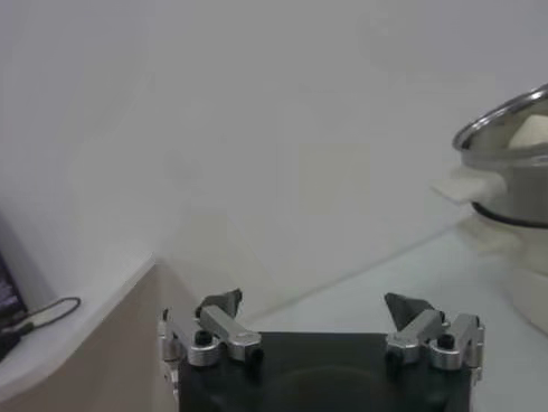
If I'm looking through this camera, how far away is the handle at 471,185 (centimetres)? Return JSON. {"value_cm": 34.9}
I'm curious how long the handle at 471,185 is. I need it in centimetres. Return JSON. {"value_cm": 6.7}
